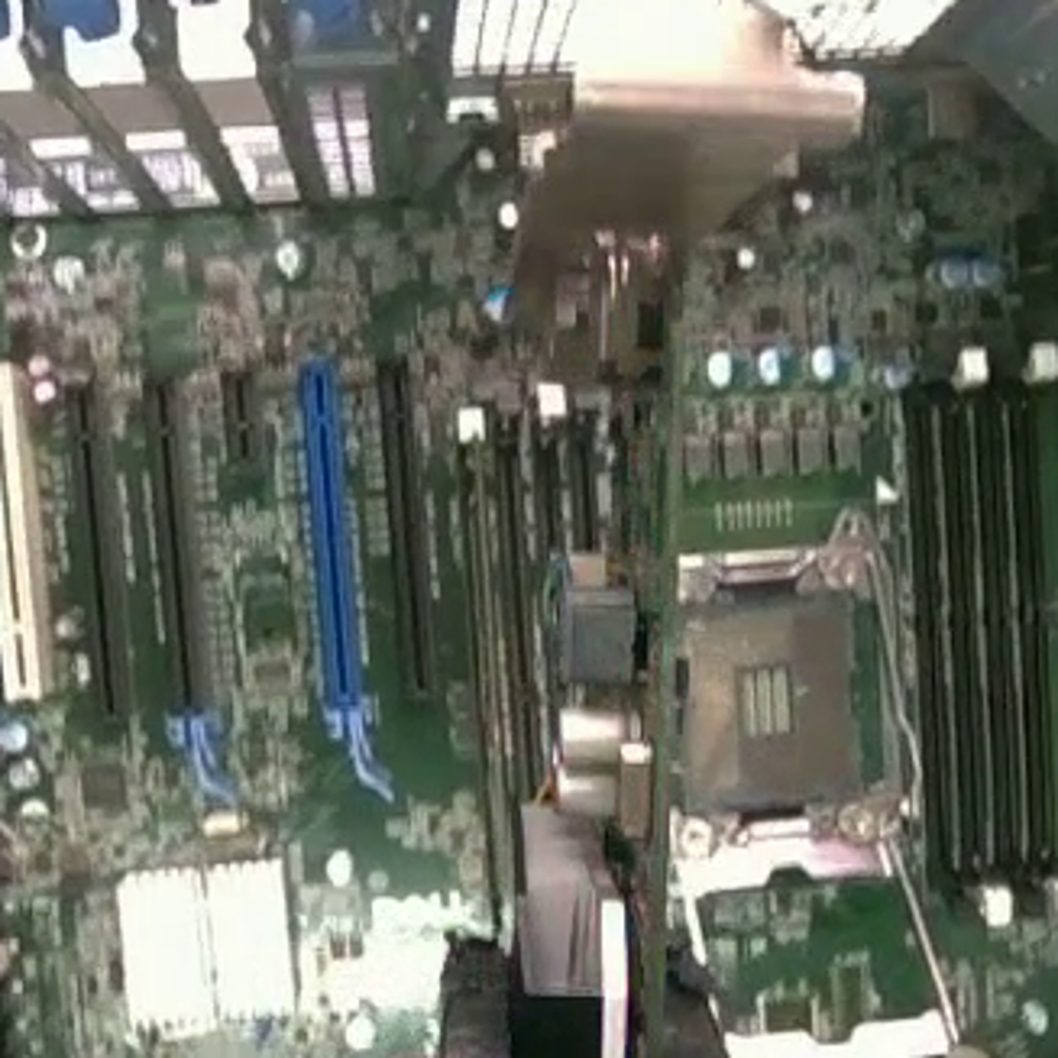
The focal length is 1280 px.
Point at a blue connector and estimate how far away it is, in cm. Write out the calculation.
Location: (344, 706)
Edge pixels: (307, 364), (363, 784)
Apparent span = sqrt((363 - 307)^2 + (784 - 364)^2) = 424 px
True span: about 11.1 cm
Depth = focal length * true span / apparent span = 1280 * 11.1 / 424 = 33.5 cm
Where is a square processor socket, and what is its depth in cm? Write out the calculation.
Location: (768, 658)
Edge pixels: (763, 601), (775, 808)
Apparent span = sqrt((775 - 763)^2 + (808 - 601)^2) = 207 px
True span: about 5.8 cm
Depth = focal length * true span / apparent span = 1280 * 5.8 / 207 = 35.9 cm
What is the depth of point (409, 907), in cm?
34.9
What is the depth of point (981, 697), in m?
0.359
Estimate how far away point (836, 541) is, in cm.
35.3
